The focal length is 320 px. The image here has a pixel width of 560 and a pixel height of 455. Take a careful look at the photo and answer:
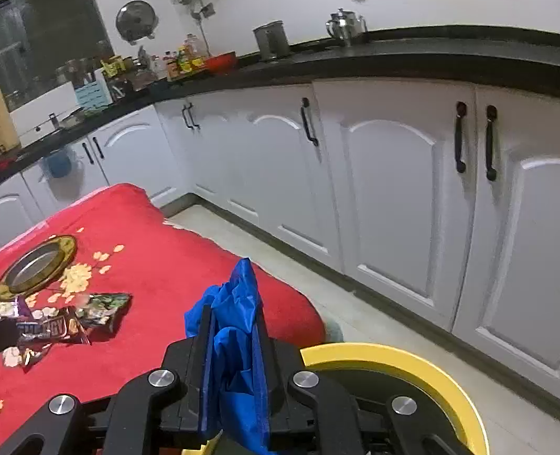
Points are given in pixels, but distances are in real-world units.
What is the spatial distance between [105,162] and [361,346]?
5.407 ft

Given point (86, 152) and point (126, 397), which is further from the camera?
point (86, 152)

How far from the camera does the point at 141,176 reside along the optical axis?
166.2 centimetres

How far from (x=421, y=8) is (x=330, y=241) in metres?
0.868

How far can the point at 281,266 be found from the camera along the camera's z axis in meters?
1.282

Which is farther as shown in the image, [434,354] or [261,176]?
[261,176]

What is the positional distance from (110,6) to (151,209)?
2.062 m

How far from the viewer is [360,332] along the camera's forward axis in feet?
3.028

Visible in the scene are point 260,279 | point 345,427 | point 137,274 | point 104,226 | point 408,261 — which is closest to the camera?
point 345,427

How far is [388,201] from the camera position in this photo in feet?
2.331

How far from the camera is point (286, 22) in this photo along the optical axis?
130.6cm

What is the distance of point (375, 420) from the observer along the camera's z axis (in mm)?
70

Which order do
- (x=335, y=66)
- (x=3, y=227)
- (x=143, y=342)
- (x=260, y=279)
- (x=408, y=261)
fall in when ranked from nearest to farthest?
(x=143, y=342) < (x=260, y=279) < (x=335, y=66) < (x=408, y=261) < (x=3, y=227)

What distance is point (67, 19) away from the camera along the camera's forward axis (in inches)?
61.08

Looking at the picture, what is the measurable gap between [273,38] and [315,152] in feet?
2.152

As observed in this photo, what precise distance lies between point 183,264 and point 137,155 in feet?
4.782

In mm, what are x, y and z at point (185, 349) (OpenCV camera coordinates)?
(-29, 38, 92)

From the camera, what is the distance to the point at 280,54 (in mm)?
1178

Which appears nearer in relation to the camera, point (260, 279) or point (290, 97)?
point (260, 279)

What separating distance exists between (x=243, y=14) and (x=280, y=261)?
1325 millimetres

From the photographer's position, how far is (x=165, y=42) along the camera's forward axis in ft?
6.397

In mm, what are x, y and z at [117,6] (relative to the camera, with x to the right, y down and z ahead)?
(-1075, -1598, 1672)

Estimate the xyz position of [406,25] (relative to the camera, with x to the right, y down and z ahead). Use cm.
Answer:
(47.4, -70.7, 91.6)
